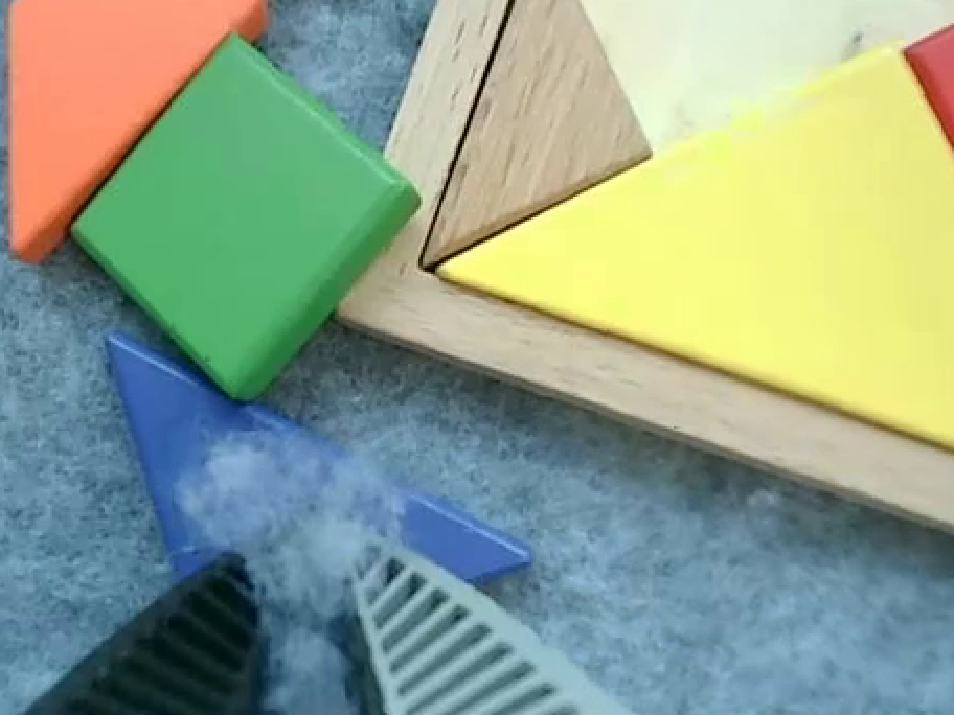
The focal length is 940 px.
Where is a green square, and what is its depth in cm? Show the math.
Pixel: (250, 208)
Edges: (157, 320), (330, 113)
Span in the image = √((330 - 157)² + (320 - 113)²) = 270 px
Real span ≈ 3.5 cm
Distance = focal length · real span / span in the image = 940 · 3.5 / 270 = 12.2 cm
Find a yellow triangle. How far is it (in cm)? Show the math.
Pixel: (806, 249)
Edges: (740, 373), (842, 67)
Span in the image = √((842 - 740)² + (373 - 67)²) = 323 px
Real span ≈ 4.3 cm
Distance = focal length · real span / span in the image = 940 · 4.3 / 323 = 12.5 cm
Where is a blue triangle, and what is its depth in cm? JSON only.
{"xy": [178, 414], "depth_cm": 12.5}
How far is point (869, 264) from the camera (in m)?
0.123
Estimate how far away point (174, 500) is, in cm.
12.5
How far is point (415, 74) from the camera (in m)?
0.127
